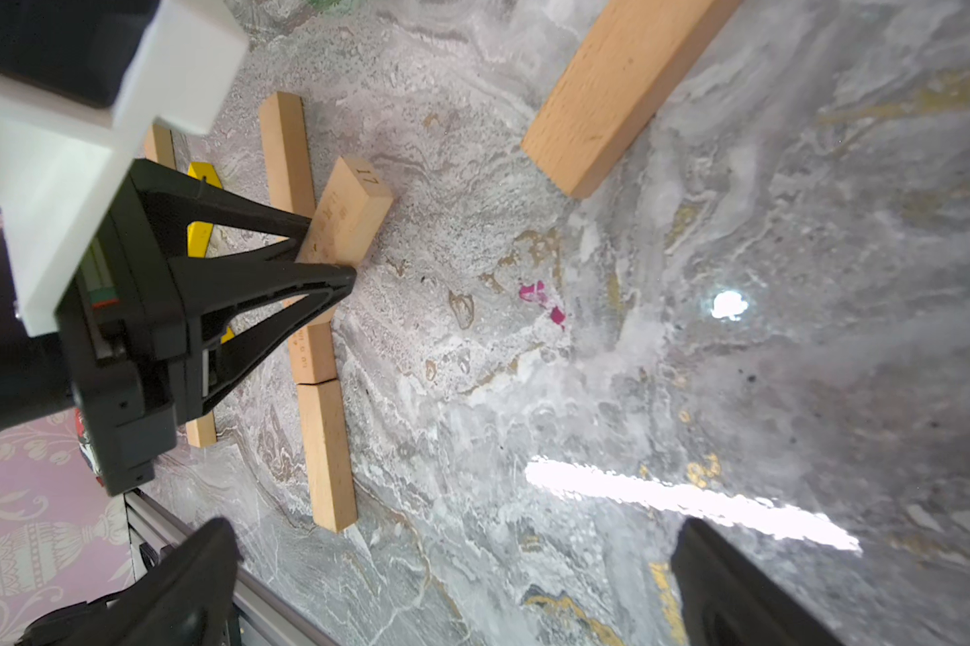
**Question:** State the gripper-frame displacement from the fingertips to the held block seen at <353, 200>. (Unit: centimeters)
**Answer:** left by 4.0 / up by 3.6 / forward by 11.5

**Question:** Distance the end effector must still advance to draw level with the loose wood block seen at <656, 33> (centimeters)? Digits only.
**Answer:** 6.7

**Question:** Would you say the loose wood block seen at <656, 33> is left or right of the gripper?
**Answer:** right

